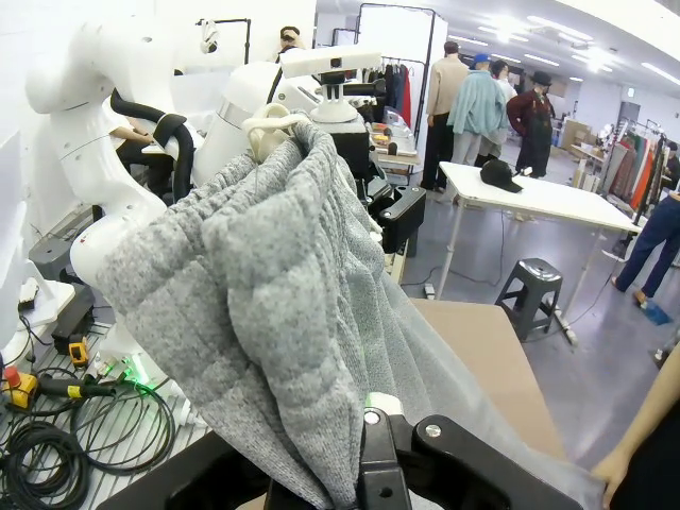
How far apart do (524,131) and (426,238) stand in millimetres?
1633

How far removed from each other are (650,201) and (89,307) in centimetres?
559.7

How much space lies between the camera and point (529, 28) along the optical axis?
14.827ft

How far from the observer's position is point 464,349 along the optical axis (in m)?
0.782

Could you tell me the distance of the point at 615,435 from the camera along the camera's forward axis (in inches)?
59.52

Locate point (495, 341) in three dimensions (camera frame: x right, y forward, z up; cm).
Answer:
(35.0, 81.0, -17.2)

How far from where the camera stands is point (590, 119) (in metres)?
5.285

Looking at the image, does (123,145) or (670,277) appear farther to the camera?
(670,277)

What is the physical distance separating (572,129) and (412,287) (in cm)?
495.6

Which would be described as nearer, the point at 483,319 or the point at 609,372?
the point at 483,319

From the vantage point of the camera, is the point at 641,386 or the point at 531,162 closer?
the point at 641,386

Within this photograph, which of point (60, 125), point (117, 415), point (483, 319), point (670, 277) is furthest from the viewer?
point (670, 277)

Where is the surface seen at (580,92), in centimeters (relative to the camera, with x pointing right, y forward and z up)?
(408.4, 518.3, 293.2)

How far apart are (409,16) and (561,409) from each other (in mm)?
3946

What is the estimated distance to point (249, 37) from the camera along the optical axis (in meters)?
2.084

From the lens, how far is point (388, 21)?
3572 millimetres

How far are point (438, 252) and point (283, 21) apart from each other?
2730 millimetres

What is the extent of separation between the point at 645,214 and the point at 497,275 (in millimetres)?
3048

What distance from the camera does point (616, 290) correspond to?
281.5 cm

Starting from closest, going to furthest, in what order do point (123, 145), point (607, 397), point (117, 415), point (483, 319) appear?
1. point (117, 415)
2. point (483, 319)
3. point (607, 397)
4. point (123, 145)

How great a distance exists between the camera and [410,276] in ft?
8.775

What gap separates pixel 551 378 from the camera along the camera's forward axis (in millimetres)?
1892

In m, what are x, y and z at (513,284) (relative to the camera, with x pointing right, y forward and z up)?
(1.201, 2.489, -0.131)
